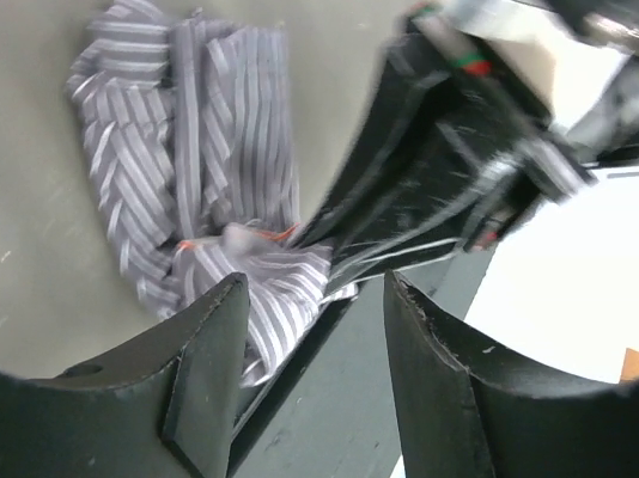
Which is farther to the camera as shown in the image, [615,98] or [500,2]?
[615,98]

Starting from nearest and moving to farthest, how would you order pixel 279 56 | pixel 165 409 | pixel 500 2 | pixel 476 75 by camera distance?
pixel 165 409
pixel 500 2
pixel 476 75
pixel 279 56

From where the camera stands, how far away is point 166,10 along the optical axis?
207 mm

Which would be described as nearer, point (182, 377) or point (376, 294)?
point (182, 377)

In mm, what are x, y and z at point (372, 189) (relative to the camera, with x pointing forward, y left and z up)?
(182, -21, 19)

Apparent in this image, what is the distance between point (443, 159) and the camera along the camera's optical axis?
14.8 centimetres

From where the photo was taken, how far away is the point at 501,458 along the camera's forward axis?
0.192ft

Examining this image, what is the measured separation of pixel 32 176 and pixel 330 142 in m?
0.168

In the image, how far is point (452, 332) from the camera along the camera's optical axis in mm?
95

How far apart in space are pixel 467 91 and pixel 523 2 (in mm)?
41

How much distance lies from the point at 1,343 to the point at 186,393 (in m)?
0.121

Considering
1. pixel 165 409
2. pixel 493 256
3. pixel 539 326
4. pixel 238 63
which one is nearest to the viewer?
pixel 165 409

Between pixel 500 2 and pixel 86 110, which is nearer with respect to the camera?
pixel 500 2

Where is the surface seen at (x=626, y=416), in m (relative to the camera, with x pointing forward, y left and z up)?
(0.038, -0.024, -0.014)

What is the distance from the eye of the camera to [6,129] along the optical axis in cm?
16.3

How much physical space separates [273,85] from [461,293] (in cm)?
24.6

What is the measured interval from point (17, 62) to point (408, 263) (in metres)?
0.180

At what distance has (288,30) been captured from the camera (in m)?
0.263

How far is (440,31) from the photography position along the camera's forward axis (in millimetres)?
145

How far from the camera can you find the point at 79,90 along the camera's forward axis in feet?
0.582

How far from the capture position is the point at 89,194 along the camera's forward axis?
18.4cm

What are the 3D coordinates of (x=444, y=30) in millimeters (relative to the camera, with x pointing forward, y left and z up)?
(145, -39, 66)
